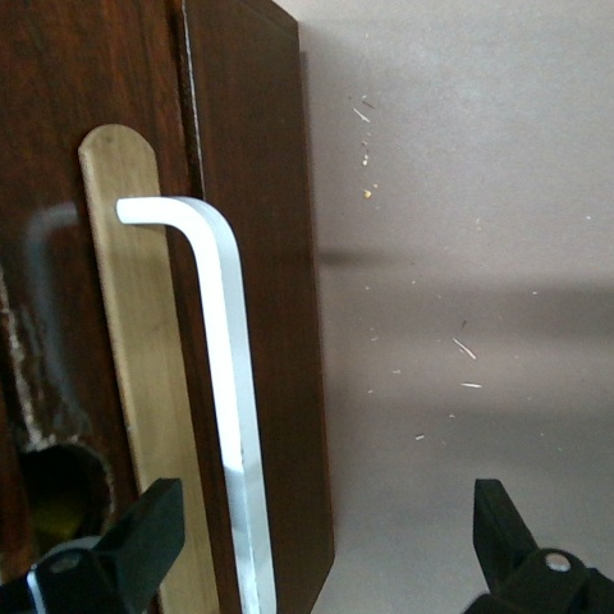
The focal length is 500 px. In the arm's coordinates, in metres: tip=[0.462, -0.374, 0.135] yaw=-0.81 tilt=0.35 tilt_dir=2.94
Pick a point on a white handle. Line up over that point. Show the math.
White handle: pixel (210, 237)
Going straight down, the gripper lands at: (410, 349)
Offset right in the image ≈ -0.026 m
Offset up in the image ≈ 0.088 m
Image right, in the arm's axes = (cos(yaw), sin(yaw)) = (cos(-0.81), sin(-0.81)) = (0.689, -0.724)
Image up, in the arm's axes = (-sin(yaw), cos(yaw)) = (0.724, 0.689)
Move = offset right · image right + offset up · image up = -0.026 · (0.689, -0.724) + 0.088 · (0.724, 0.689) = (0.046, 0.079) m
Target = tip + move = (0.462, -0.374) + (0.046, 0.079) = (0.508, -0.295) m
Distance to move = √(0.046² + 0.079²) = 0.091 m
Lined up before moving (within 0.02 m)? 0.091 ≥ 0.02, so no
